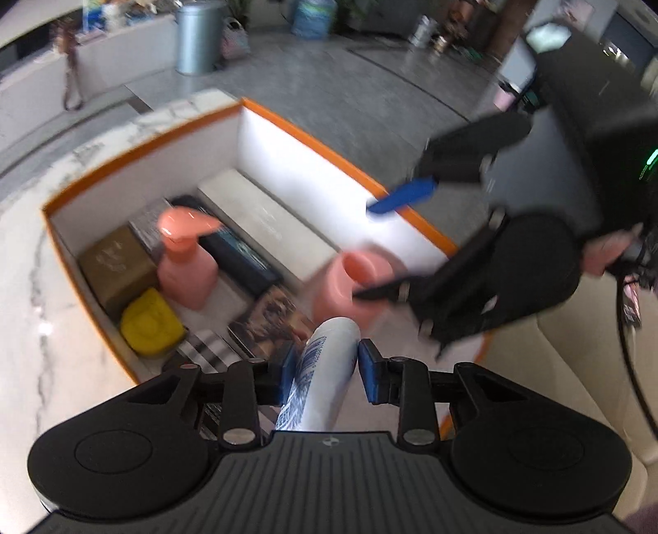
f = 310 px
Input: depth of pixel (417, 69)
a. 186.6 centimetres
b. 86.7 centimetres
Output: a.
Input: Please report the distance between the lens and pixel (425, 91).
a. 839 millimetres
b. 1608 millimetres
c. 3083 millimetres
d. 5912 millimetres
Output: b.
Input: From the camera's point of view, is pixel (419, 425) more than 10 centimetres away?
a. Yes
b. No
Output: b.
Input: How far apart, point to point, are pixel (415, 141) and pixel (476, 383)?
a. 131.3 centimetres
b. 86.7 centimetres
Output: a.
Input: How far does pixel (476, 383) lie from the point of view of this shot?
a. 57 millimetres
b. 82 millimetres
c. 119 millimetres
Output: b.
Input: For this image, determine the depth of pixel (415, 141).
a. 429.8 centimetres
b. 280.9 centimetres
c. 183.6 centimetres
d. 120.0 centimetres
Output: d.
